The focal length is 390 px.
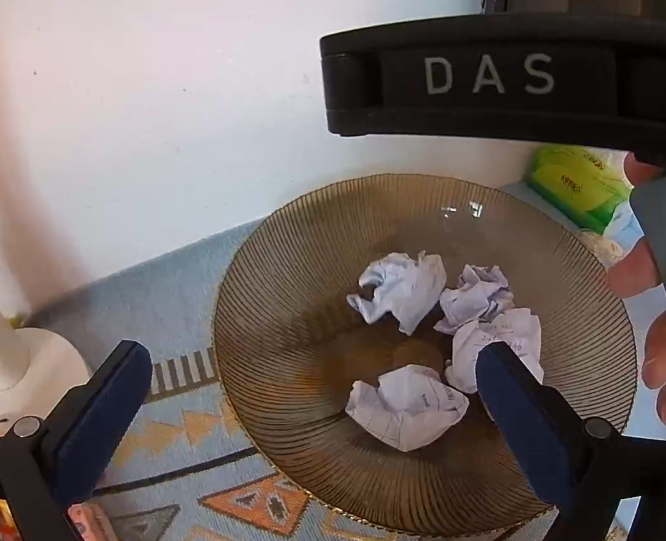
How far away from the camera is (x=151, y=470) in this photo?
195mm

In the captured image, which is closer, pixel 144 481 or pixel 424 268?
pixel 144 481

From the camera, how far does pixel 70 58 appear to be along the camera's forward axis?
174 mm

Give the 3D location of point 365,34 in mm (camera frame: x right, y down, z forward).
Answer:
(6, -41, 60)

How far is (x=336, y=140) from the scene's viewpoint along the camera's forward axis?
31.6 centimetres

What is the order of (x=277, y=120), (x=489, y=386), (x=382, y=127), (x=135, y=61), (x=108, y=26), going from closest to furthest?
1. (x=382, y=127)
2. (x=489, y=386)
3. (x=108, y=26)
4. (x=135, y=61)
5. (x=277, y=120)

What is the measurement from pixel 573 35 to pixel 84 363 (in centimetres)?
29.2

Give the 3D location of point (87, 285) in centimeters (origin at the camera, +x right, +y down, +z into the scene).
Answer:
(-20.5, 1.7, 28.4)

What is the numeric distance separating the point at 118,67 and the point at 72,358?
0.197m

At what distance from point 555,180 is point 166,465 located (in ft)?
1.587

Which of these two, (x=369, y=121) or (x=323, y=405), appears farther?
(x=323, y=405)

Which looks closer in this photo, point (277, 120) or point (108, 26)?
point (108, 26)

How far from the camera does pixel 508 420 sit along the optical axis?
0.088 meters

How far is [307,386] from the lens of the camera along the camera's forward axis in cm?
22.2

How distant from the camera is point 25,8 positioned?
0.444ft

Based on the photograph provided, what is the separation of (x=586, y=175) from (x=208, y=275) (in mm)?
420

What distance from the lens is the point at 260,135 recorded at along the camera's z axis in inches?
11.03

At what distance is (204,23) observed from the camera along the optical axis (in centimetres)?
20.4

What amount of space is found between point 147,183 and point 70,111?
0.081 meters

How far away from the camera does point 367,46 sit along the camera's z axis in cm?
6.1

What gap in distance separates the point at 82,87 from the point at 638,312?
0.497 metres

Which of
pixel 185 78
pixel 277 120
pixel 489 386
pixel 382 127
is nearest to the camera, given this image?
pixel 382 127

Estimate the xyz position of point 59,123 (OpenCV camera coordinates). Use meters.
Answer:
(-0.177, -0.092, 0.196)
